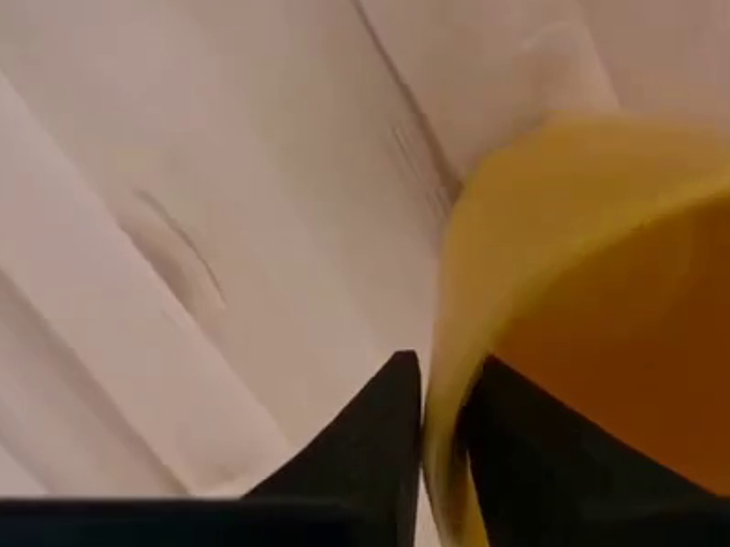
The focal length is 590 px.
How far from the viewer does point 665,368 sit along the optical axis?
0.156 m

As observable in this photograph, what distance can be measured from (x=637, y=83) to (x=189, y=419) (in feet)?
0.539

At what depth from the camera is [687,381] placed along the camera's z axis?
151 millimetres

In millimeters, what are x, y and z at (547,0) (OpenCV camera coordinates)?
(44, -65, 138)

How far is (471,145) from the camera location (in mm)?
153

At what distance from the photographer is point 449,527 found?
88mm

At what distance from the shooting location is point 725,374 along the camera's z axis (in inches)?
5.72

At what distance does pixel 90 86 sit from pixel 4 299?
0.072 meters

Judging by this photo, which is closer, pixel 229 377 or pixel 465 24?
pixel 465 24

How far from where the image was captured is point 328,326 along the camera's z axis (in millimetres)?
177

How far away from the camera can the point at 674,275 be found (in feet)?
0.512

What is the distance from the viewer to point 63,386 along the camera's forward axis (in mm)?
193

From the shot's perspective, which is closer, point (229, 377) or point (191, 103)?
point (191, 103)

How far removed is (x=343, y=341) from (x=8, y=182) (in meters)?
0.104

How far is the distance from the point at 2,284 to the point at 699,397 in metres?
0.199

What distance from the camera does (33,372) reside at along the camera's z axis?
191mm

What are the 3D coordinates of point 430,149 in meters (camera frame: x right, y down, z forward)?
(0.018, -0.033, 0.154)

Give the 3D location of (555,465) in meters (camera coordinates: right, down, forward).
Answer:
(0.021, 0.021, 0.064)

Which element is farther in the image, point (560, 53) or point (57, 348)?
point (57, 348)

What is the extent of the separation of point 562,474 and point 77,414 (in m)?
0.178

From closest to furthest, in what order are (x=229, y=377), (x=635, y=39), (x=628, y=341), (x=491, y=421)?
1. (x=491, y=421)
2. (x=635, y=39)
3. (x=628, y=341)
4. (x=229, y=377)

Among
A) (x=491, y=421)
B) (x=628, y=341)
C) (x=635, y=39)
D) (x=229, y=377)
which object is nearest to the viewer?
(x=491, y=421)

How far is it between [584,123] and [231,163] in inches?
3.64
